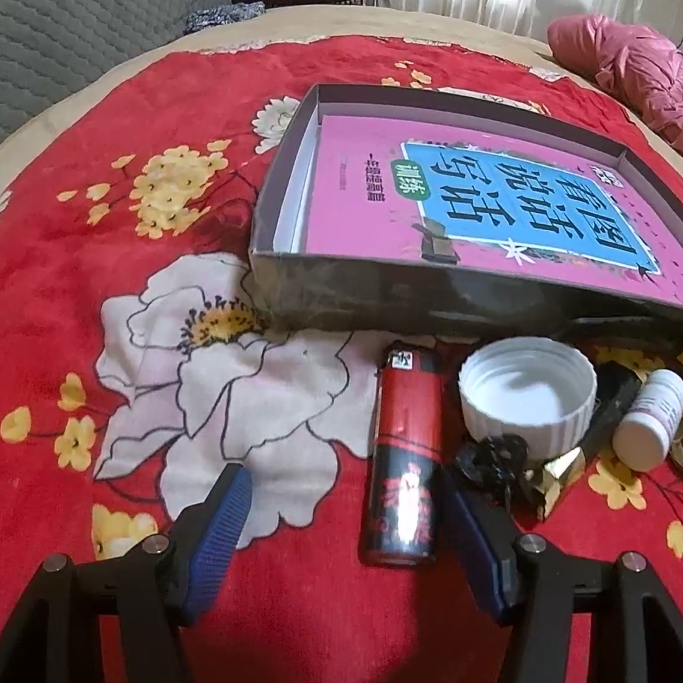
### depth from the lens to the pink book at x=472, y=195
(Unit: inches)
7.4 in

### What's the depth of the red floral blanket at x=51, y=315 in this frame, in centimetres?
13.4 cm

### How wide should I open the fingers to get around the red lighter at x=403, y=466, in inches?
0.9 in

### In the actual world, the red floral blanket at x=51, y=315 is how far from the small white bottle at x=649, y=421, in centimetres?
26.6 cm

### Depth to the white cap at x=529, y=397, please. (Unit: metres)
0.119 m

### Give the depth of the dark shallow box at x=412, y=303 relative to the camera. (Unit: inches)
5.1 in

